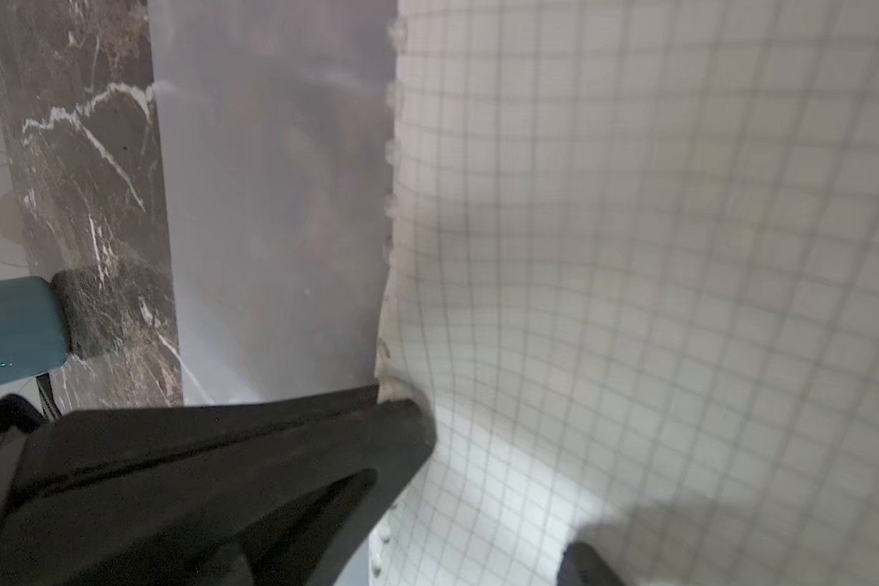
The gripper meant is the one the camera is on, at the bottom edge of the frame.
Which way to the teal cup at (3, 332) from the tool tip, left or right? left
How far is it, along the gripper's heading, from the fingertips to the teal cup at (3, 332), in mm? 246 mm
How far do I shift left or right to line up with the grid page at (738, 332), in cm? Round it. right: 5 cm
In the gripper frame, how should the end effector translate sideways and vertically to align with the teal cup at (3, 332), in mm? left: 301 mm; down: 94 mm
